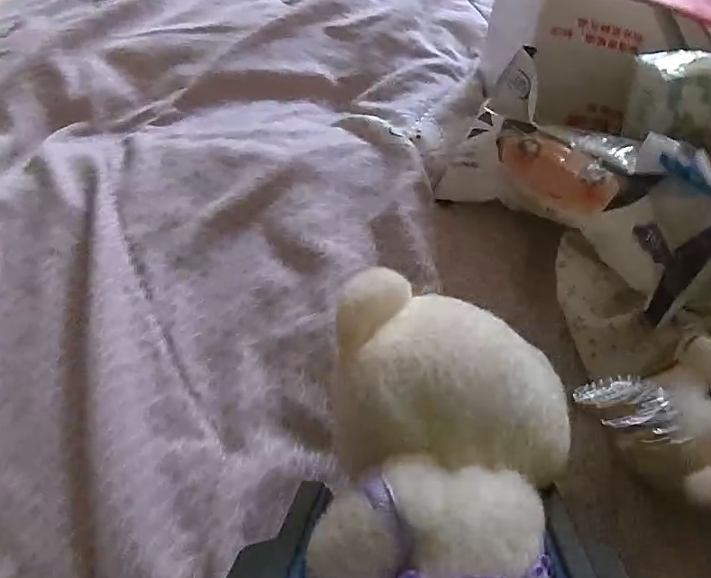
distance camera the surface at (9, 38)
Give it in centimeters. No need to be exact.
Roughly 25 cm

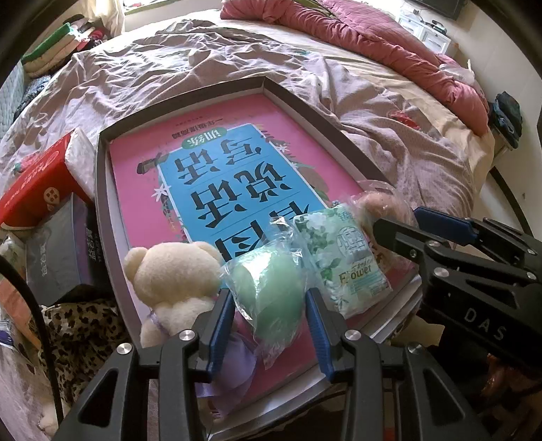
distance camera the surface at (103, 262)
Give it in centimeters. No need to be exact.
Roughly 12 cm

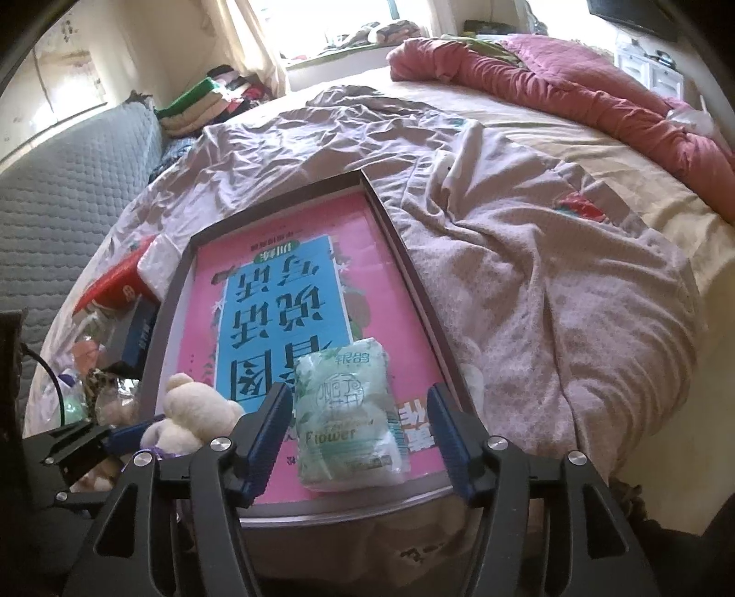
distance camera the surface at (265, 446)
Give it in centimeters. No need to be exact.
Roughly 8 cm

